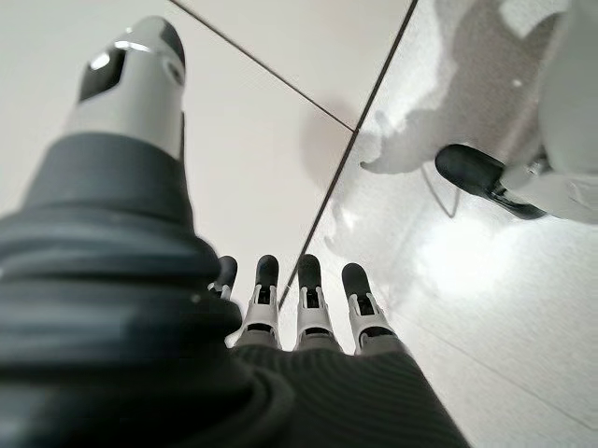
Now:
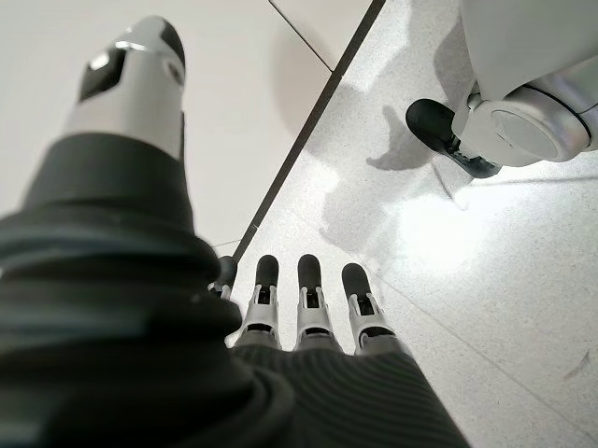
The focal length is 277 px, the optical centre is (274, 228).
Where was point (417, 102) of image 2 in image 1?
[448, 147]
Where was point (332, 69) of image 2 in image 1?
[355, 129]
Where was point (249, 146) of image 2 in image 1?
[280, 215]
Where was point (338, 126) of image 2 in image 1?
[364, 177]
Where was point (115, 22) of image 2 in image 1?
hidden
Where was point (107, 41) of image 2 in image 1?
hidden
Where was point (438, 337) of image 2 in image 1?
[509, 395]
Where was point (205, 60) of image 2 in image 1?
[240, 153]
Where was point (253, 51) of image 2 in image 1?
[283, 133]
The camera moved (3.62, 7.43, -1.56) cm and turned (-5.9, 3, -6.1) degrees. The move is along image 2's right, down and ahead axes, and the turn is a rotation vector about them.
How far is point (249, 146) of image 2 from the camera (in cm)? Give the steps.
Match in image 1: (280, 215)
Lens distortion: small
Without the rotation = (280, 215) rotated by (5.9, -3, 6.1) degrees = (268, 186)
Disparity in y = 186 − 146 = 40 px
Pixels from centre = 186 − 228 = -42 px
Depth = (focal length × move down − pixels from centre × move ahead) / disparity = (277 × 7.43 − (-42) × (-1.56)) / 40 = (2058.11 − 65.52) / 40 = 1992.59 / 40 = 49.8 cm
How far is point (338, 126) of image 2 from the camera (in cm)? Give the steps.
Match in image 1: (364, 177)
Lens distortion: small
Without the rotation = (364, 177) rotated by (5.9, -3, 6.1) degrees = (357, 157)
Disparity in y = 157 − 126 = 31 px
Pixels from centre = 157 − 228 = -71 px
Depth = (focal length × move down − pixels from centre × move ahead) / disparity = (277 × 7.43 − (-71) × (-1.56)) / 31 = (2058.11 − 110.76) / 31 = 1947.35 / 31 = 62.8 cm
